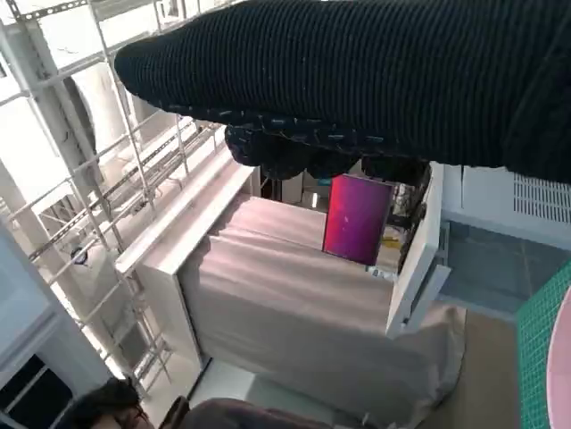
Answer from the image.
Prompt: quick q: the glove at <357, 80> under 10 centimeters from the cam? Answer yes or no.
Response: yes

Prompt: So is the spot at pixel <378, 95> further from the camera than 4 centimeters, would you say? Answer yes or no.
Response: yes

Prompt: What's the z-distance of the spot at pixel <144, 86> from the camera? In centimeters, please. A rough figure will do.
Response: Around 8 centimeters.

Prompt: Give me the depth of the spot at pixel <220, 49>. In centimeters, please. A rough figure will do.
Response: The camera is 7 centimeters from the spot at pixel <220, 49>.

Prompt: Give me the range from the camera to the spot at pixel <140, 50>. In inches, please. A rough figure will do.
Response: Depth: 3 inches.

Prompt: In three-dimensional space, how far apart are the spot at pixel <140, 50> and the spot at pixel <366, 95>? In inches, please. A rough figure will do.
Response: It's about 2 inches.

